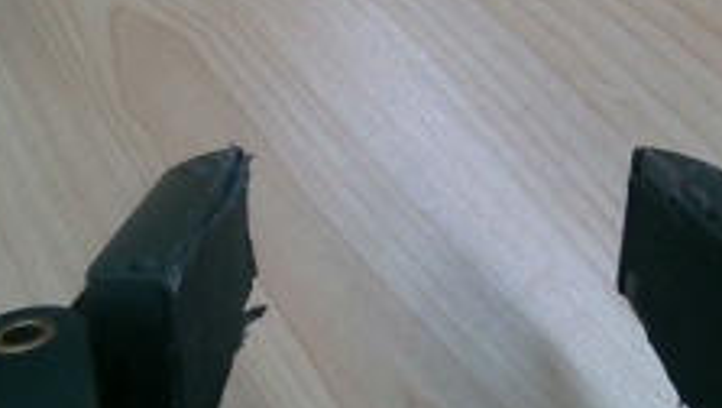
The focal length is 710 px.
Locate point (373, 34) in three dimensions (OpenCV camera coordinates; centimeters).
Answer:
(0.3, -4.3, 17.6)

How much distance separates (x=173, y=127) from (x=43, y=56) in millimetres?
45

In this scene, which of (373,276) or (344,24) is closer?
(373,276)

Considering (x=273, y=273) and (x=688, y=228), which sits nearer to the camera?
(x=688, y=228)

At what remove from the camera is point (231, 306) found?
87mm

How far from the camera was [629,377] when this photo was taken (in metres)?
0.136

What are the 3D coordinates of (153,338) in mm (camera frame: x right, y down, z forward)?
(-20, 13, 70)

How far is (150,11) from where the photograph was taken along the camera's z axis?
187mm

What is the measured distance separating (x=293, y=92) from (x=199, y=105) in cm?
2.3

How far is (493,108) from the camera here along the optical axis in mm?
164

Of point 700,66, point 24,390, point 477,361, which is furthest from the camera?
point 700,66

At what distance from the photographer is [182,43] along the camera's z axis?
18.1cm

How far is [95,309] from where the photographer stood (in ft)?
0.228

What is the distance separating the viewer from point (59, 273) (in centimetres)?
15.8

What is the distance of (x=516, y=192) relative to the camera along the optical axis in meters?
0.154

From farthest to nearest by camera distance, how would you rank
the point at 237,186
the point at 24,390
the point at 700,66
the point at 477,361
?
the point at 700,66
the point at 477,361
the point at 237,186
the point at 24,390

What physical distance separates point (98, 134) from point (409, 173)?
0.077m

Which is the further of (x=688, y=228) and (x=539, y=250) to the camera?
(x=539, y=250)

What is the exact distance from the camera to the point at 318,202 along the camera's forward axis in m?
0.158

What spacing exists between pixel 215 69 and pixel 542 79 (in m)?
0.081

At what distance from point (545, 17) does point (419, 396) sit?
0.097 meters

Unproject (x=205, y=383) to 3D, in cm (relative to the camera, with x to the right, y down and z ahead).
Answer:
(-1.7, 1.9, 7.8)
